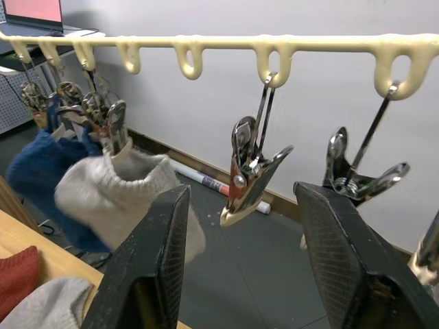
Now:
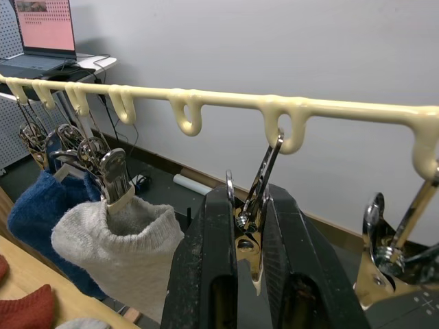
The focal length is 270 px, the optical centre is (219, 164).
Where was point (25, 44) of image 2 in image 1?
[8, 12]
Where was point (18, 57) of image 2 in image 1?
[2, 25]
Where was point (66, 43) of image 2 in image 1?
[52, 14]
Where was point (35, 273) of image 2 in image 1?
[20, 235]
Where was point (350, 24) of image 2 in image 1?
[340, 13]
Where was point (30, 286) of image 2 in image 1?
[16, 247]
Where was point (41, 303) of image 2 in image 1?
[27, 262]
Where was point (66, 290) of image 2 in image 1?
[52, 251]
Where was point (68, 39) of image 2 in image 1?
[54, 10]
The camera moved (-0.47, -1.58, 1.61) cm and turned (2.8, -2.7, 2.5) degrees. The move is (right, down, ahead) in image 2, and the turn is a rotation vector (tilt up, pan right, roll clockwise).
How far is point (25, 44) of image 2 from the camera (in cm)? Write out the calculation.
In image 1: (8, 12)
Lens distortion: small
Corrected for the turn = (8, 12) rotated by (-2.8, 2.7, -2.5) degrees = (27, 42)
Shift in x = 27 - 25 = 2 px, too small to triangulate
Depth by eye ≈ 106.1 cm
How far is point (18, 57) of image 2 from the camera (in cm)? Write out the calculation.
In image 1: (2, 25)
Lens distortion: small
Corrected for the turn = (2, 25) rotated by (-2.8, 2.7, -2.5) degrees = (21, 55)
Shift in x = 21 - 18 = 3 px, too small to triangulate
Depth by eye ≈ 105.1 cm
